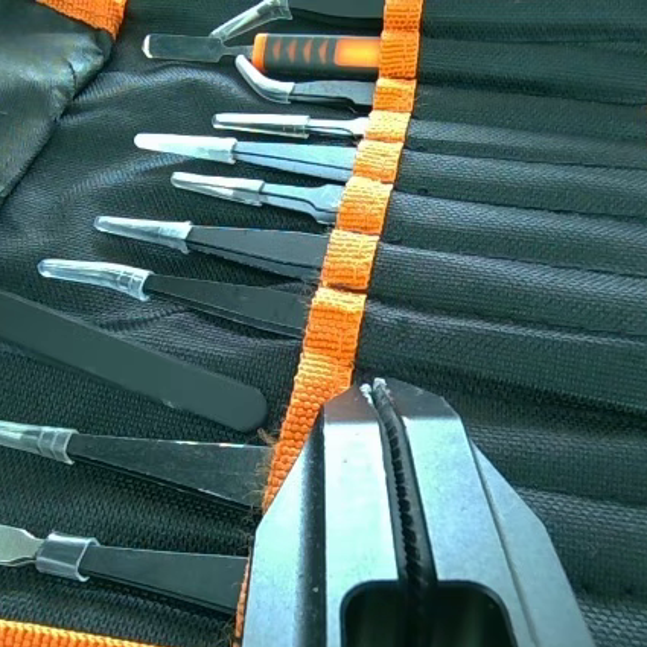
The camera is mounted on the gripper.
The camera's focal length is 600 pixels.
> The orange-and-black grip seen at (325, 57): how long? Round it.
Around 3 cm, longest side.
